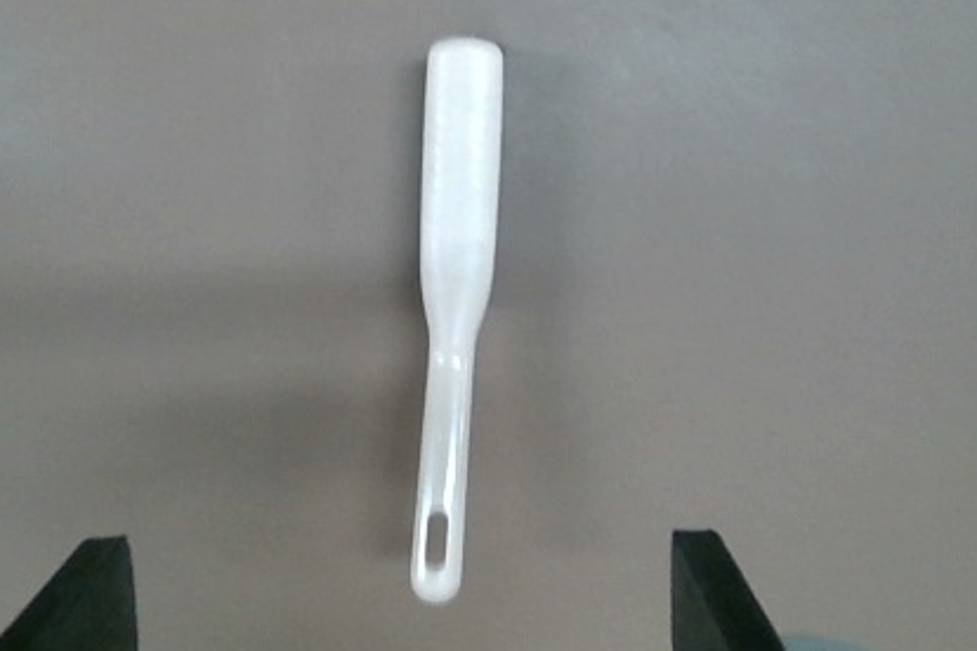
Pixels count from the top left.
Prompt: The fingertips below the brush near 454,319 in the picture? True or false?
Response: True

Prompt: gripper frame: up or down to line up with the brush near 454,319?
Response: Down

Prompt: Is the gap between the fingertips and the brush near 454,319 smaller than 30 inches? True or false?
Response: True

